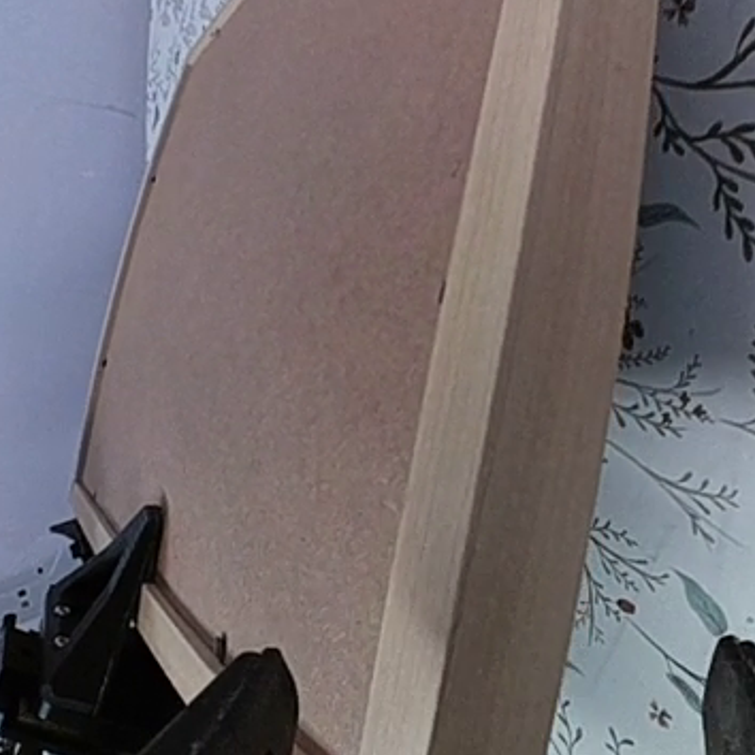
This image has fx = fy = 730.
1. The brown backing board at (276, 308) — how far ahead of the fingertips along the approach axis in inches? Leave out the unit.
4.5
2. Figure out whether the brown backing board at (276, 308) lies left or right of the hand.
left
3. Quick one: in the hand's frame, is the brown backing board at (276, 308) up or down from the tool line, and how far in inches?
up: 0.3
